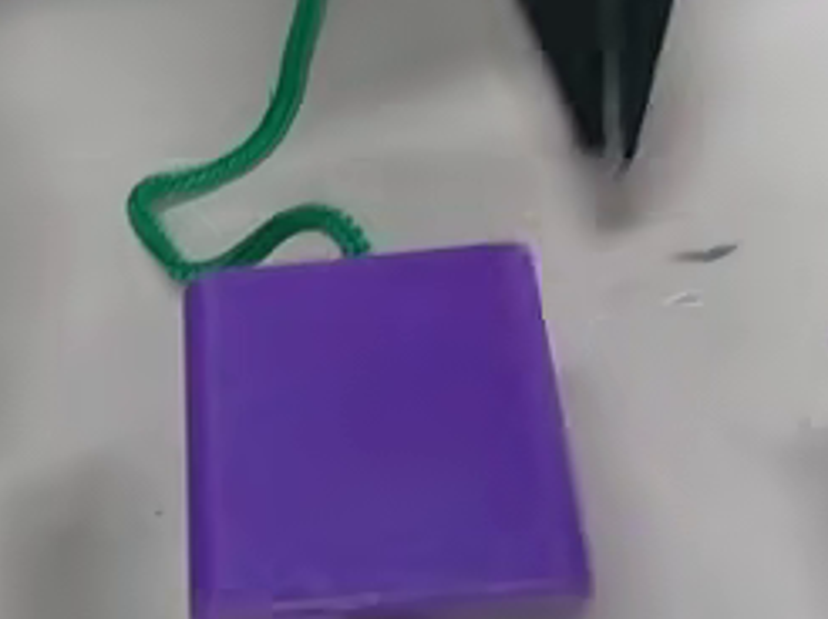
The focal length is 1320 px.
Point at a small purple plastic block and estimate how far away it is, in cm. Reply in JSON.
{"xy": [382, 459], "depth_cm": 10.0}
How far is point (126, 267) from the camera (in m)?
0.138
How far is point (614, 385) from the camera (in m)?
0.127
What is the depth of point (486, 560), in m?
0.095
